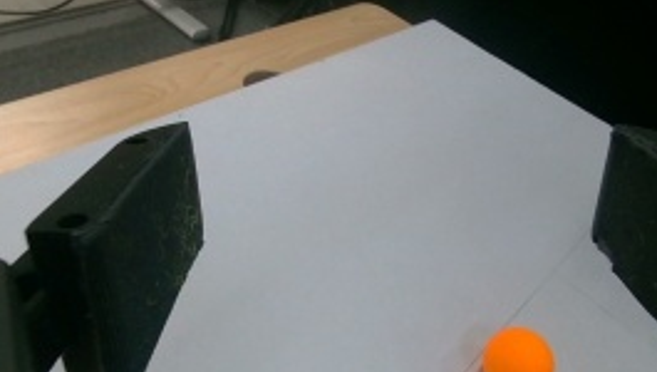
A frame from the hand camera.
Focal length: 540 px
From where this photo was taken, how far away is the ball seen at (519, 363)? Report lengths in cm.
29
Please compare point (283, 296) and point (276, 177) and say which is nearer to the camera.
point (283, 296)
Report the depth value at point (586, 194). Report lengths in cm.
47
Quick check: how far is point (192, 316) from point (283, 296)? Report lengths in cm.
6
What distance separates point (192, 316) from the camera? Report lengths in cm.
31
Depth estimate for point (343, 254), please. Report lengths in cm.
37
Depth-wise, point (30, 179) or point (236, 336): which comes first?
point (236, 336)
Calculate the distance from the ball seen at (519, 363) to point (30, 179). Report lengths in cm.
33
